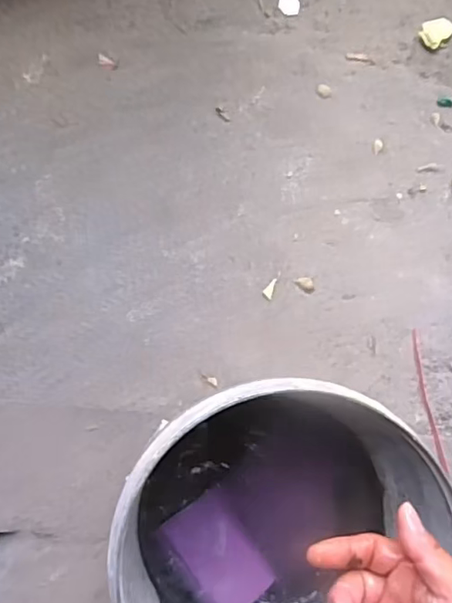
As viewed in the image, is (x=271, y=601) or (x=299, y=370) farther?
(x=299, y=370)

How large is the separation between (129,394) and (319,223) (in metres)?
0.419

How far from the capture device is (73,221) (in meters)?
0.887

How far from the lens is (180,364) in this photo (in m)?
0.824

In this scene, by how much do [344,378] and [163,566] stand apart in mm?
402

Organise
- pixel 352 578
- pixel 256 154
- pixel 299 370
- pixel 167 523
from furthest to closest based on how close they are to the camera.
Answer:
pixel 256 154
pixel 299 370
pixel 167 523
pixel 352 578

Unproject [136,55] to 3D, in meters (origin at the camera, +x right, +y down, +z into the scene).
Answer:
(-0.153, -0.411, 1.021)

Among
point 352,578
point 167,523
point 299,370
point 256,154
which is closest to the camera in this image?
point 352,578

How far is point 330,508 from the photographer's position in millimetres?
676

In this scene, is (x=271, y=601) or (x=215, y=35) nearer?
(x=271, y=601)

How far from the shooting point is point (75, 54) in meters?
1.005

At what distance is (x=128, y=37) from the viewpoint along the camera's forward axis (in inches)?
40.72

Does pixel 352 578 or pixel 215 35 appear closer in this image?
pixel 352 578

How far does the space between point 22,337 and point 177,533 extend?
0.376 meters

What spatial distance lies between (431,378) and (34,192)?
0.688 m

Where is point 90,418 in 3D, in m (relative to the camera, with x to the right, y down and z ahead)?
(-0.197, 0.173, 0.798)

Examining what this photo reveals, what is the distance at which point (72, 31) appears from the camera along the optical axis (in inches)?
40.32

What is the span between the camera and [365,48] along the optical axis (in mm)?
1124

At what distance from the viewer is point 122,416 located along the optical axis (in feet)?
2.637

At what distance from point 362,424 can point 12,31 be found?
87.6cm

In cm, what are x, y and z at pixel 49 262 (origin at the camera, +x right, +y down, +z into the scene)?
(-26.3, -5.3, 85.2)

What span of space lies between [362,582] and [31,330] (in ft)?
2.022

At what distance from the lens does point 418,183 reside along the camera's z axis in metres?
1.008
